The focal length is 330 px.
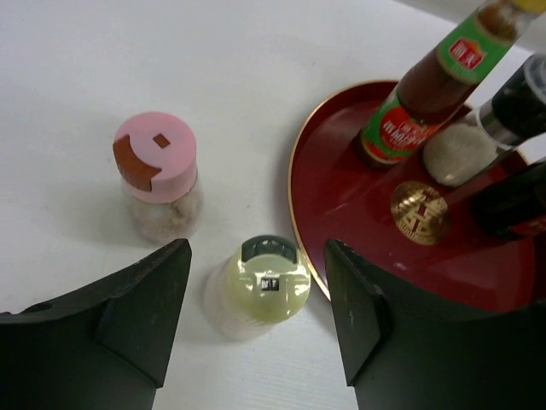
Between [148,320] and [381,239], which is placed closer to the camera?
[148,320]

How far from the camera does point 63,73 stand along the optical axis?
313 mm

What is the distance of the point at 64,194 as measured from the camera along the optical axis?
0.273 meters

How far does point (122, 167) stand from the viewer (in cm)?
18.3

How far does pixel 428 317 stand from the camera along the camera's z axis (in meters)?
0.062

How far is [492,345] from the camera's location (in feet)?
0.141

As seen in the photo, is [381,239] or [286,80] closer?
[381,239]

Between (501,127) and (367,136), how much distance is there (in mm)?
112

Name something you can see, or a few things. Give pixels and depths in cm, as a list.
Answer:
- cream shaker [260,282]: 17.5 cm
- pink shaker [156,175]: 18.5 cm

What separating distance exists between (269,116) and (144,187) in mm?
193

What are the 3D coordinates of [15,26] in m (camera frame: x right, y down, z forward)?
(-0.243, -0.178, 0.320)

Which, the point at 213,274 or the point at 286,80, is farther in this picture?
the point at 286,80

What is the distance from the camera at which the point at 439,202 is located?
1.158ft

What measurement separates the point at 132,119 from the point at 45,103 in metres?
0.166

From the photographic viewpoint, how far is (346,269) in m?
0.108

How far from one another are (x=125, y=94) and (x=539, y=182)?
0.392 metres

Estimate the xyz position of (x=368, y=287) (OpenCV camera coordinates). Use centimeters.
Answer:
(2.7, 2.1, 8.8)

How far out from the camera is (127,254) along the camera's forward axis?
267mm
